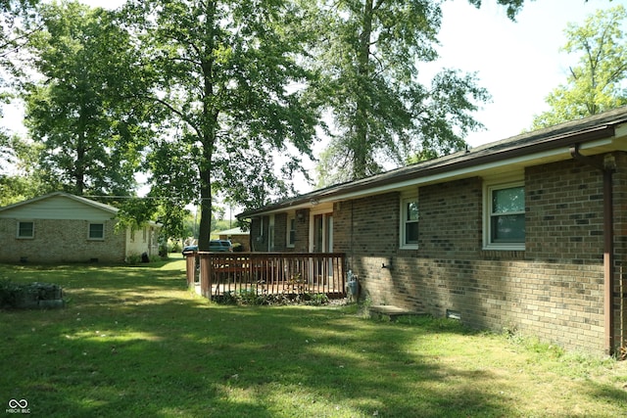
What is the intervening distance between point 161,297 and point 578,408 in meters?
10.8

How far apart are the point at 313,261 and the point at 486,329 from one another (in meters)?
5.55

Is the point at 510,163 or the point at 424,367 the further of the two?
the point at 510,163

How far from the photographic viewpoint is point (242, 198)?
22.9 m

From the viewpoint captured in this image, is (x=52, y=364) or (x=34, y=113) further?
(x=34, y=113)

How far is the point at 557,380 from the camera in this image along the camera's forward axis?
523cm

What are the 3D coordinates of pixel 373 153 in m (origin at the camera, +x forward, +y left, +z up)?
(27.66, -3.50, 3.25)

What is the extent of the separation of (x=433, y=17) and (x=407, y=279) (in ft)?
59.5

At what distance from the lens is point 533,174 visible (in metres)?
7.20

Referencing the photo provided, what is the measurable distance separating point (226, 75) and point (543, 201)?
57.1 feet

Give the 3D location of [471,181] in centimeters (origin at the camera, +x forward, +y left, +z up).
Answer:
(846, -282, 49)

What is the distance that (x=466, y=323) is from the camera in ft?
27.5

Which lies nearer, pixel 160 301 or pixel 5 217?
pixel 160 301

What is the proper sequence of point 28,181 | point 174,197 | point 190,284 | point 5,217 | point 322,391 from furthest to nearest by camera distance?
point 28,181, point 5,217, point 174,197, point 190,284, point 322,391

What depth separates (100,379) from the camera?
5148 millimetres

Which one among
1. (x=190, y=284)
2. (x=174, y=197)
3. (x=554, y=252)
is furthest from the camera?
(x=174, y=197)

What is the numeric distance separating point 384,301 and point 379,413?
6.85 metres

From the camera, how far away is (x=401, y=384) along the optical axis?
5020 millimetres

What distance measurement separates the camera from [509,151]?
22.2 ft

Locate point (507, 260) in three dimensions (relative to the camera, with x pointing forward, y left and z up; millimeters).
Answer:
(7570, -3097, -827)

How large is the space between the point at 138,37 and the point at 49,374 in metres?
20.3

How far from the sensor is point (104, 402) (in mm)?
4398

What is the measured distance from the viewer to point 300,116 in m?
22.0
